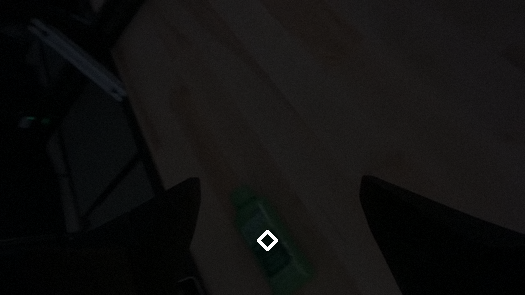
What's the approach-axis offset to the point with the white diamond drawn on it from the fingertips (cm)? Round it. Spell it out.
Eight centimetres.
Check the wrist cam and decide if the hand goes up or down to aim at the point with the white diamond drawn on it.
Down.
